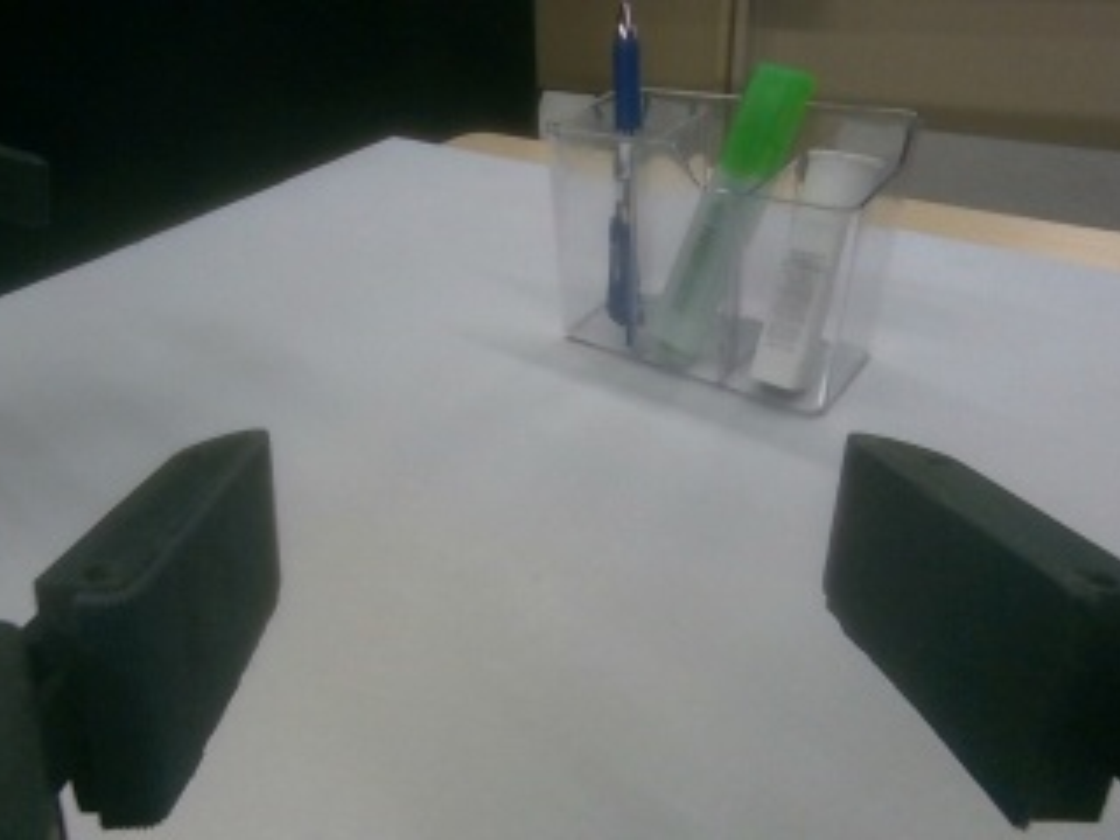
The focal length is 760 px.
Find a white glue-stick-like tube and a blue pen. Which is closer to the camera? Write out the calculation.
White glue-stick-like tube: at (841, 180), depth ≈ 28.0 cm
Blue pen: at (624, 295), depth ≈ 33.1 cm
Compare the depths: 28.0 < 33.1
Closer: white glue-stick-like tube
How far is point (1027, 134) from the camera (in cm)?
142.4
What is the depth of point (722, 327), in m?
0.31
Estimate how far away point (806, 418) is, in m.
0.30
